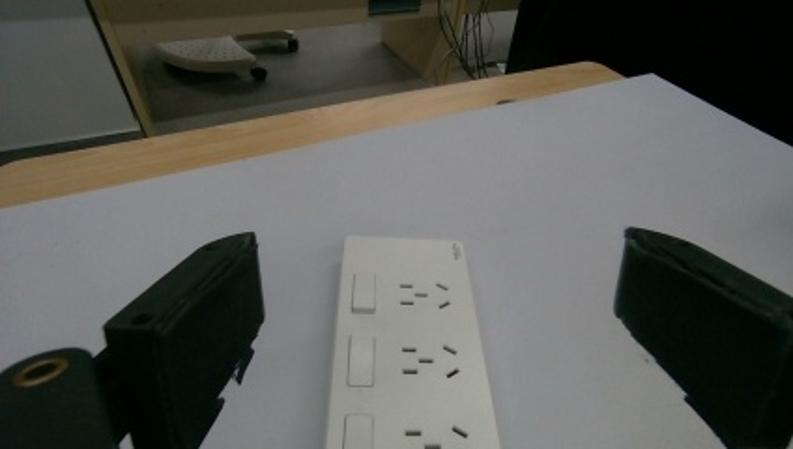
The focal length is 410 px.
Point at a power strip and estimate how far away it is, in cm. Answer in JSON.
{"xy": [412, 401], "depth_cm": 20.6}
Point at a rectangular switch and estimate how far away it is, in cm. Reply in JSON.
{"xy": [361, 341], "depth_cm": 22.6}
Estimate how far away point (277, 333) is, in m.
0.251
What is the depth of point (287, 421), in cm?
21.5
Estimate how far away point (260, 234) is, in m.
0.308
